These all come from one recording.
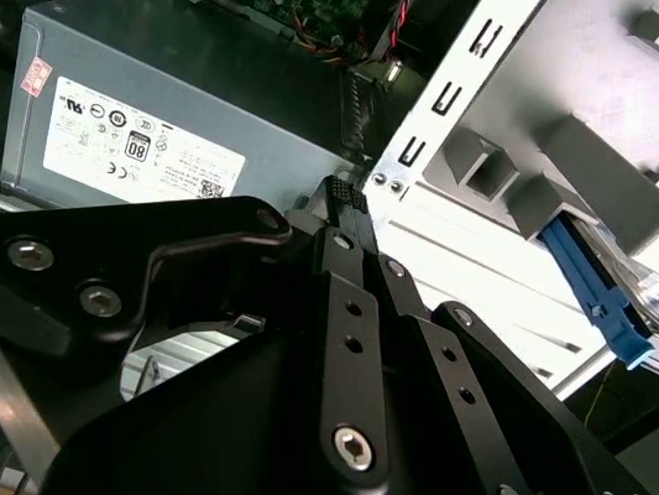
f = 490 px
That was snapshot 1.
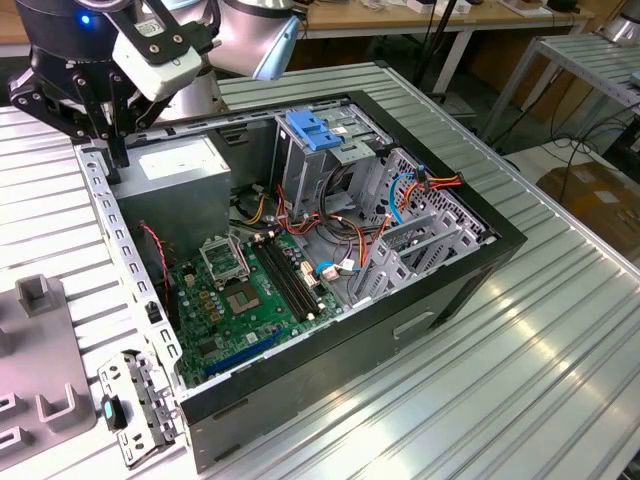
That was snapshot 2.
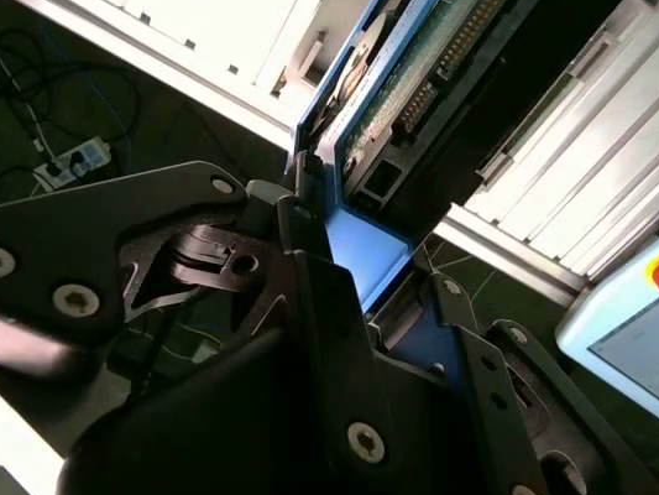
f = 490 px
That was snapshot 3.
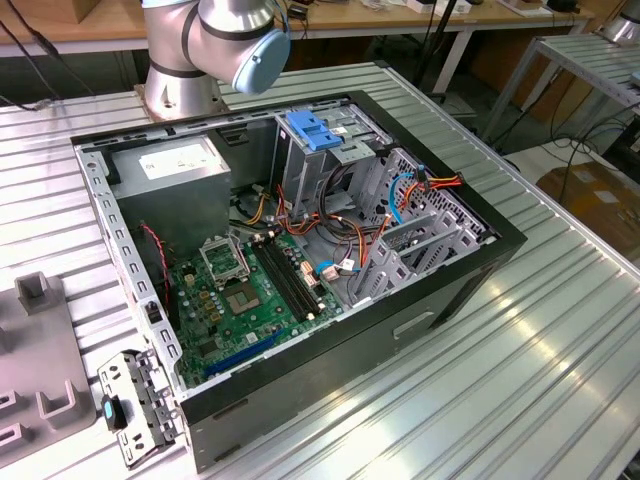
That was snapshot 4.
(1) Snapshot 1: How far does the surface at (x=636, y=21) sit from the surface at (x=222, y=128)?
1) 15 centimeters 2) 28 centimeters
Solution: 2
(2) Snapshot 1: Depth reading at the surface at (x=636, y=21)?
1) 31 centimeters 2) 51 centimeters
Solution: 1
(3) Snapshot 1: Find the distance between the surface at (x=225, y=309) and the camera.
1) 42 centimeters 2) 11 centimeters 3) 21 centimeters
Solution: 2
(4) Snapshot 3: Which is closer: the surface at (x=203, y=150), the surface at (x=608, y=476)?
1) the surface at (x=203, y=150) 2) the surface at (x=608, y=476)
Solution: 2
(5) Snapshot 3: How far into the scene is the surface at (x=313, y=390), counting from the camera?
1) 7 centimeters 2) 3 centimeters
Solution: 1
